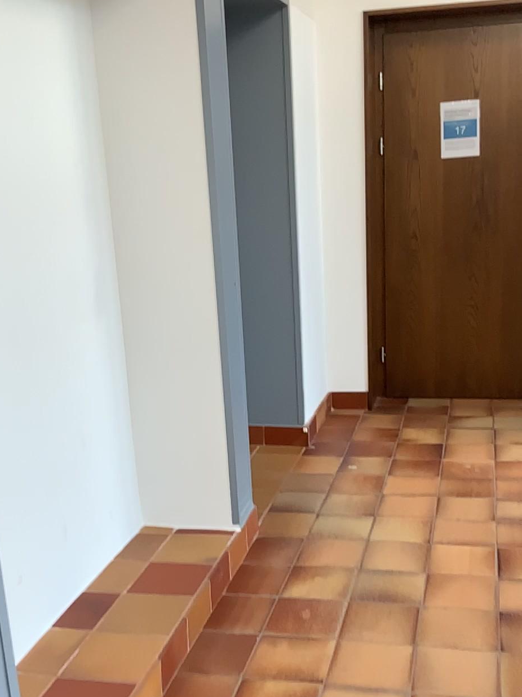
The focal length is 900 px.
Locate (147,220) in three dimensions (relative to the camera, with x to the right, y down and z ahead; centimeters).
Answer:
(-40, -45, 324)

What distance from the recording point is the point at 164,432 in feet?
11.3

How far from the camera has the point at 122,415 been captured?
337 centimetres

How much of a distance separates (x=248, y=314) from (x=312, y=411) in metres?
0.68

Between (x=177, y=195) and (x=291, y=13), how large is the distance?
1.68m

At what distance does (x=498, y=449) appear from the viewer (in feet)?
15.0

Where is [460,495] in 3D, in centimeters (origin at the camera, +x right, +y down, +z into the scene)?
(89, 66, 396)

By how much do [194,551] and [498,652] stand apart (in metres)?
1.20

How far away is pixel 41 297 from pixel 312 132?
7.54 feet

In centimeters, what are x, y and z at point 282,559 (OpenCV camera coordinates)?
(8, 81, 342)

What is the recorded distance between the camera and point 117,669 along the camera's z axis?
8.19 ft

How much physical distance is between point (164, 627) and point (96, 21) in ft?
6.62

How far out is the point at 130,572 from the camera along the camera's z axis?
10.3 feet

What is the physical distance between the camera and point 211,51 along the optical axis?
10.3 feet

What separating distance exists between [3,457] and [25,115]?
1.00 m

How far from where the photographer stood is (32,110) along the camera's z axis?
9.00ft

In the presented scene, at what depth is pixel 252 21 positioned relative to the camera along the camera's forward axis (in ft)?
14.7

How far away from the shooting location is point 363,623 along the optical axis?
9.54 ft
